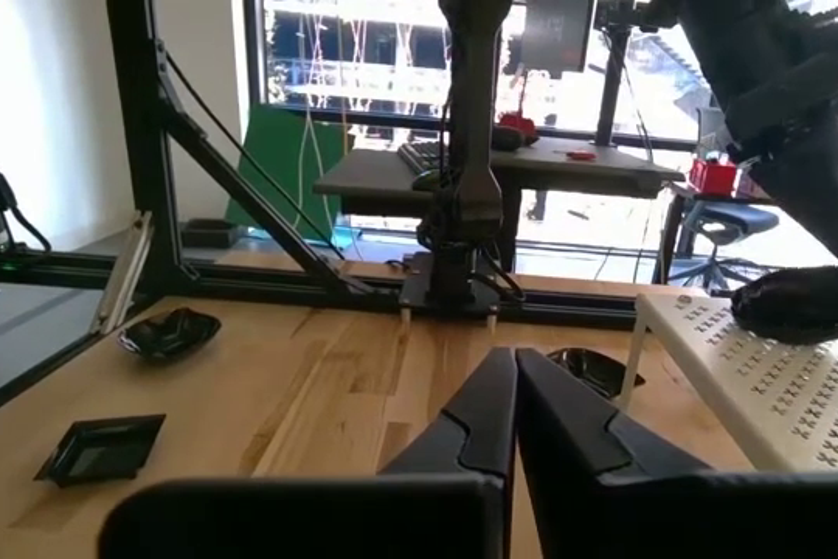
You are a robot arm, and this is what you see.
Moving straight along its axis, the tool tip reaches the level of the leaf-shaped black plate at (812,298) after 16.9 cm.
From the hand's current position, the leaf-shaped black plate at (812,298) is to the right.
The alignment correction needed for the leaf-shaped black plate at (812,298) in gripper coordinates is 18.5 cm right and 5.5 cm down.
